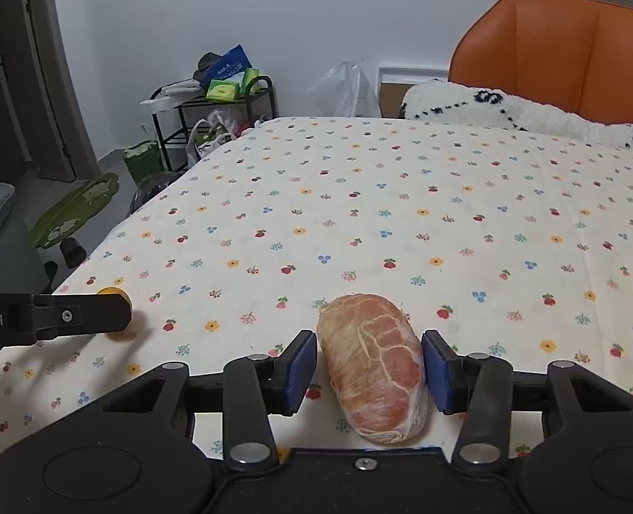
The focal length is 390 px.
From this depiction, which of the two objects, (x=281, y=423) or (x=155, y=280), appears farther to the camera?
(x=155, y=280)

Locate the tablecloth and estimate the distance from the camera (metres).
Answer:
[407, 214], 0.252 metres

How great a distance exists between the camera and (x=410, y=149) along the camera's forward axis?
0.33 meters

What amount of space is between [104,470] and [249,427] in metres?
0.03

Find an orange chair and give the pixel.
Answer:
(580,62)

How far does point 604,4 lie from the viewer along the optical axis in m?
0.46

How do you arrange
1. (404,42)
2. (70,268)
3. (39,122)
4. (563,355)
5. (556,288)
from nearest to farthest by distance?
1. (563,355)
2. (556,288)
3. (404,42)
4. (70,268)
5. (39,122)

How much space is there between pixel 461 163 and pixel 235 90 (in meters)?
1.53

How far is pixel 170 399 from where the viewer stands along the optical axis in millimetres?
76

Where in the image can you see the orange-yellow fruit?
(109, 291)

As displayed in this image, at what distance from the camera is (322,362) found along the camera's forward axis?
159mm

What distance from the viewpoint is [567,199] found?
0.24 meters

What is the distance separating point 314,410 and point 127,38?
2431 mm

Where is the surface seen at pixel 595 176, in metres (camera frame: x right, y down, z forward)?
(0.233, -0.068, 0.265)

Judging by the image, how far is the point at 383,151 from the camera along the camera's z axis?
1.094ft

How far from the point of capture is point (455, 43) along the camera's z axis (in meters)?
1.32

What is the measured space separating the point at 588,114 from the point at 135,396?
0.76 m

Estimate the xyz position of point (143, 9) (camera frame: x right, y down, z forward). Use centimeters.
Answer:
(-100.1, -133.0, 169.2)

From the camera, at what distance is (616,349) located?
5.62 inches

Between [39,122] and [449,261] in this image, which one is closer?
[449,261]
